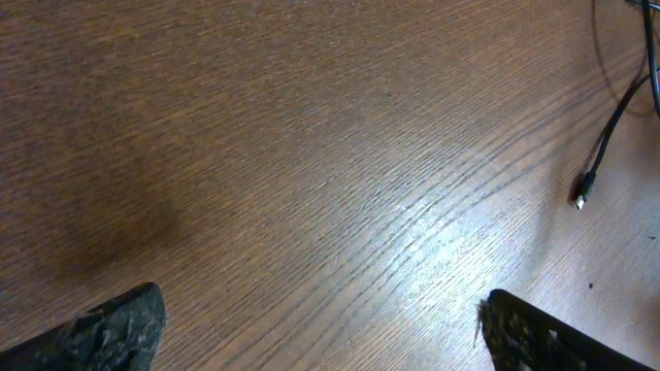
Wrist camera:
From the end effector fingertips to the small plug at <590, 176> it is 236 millimeters.
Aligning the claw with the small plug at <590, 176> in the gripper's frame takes 185 millimeters to the right and 25 millimeters down.
